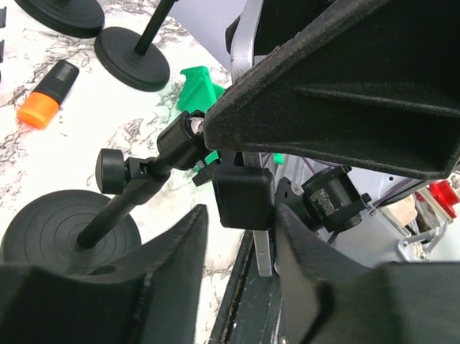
> How far do I shift left or right to line up with the orange-capped marker? (in centimeters) A rough figure will do.
21 cm left
> How far do I shift left or right to line up with the small stand at column 58, row 2? (in centimeters) A rough figure will do.
25 cm left
> how much further does the gripper need to advance to be level with the small stand at column 58, row 2
(in centimeters) A rough figure will do.
35 cm
> Determine the axial distance between the fingertips and the orange-capped marker. (in centimeters) A rough figure will do.
17 cm
